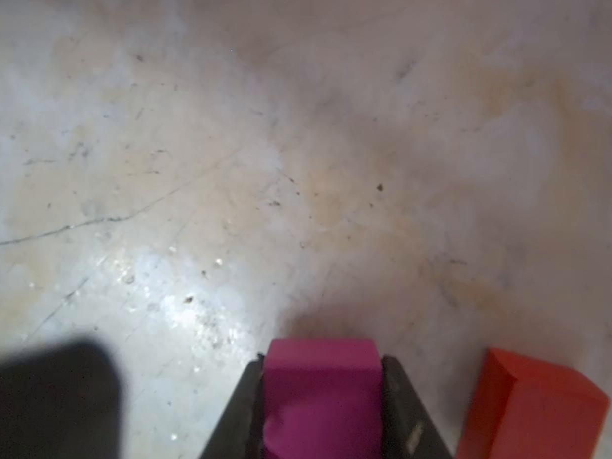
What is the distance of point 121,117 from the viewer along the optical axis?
10.6 centimetres

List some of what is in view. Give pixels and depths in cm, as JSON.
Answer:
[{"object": "red-orange block", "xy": [531, 415], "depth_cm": 9.7}, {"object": "magenta block", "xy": [321, 410], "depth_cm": 9.4}]

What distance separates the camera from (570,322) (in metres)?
0.105

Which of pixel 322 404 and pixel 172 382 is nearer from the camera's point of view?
pixel 322 404

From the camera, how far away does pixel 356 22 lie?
9.6cm

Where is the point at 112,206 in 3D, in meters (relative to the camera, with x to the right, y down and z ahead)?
(-0.062, -0.008, 0.111)

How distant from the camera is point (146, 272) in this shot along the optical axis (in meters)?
0.114

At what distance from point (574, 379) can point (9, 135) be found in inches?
7.47

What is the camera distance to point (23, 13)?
0.103 m

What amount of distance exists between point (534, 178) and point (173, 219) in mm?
114

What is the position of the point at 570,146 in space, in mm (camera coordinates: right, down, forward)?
(80, -24, 97)

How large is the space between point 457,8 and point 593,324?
100mm

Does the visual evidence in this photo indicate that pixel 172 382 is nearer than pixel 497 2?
No

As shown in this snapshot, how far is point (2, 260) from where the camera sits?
0.383 ft

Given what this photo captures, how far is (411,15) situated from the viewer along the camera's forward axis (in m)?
0.094

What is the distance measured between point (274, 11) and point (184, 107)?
39mm

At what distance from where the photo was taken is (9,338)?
0.121 metres
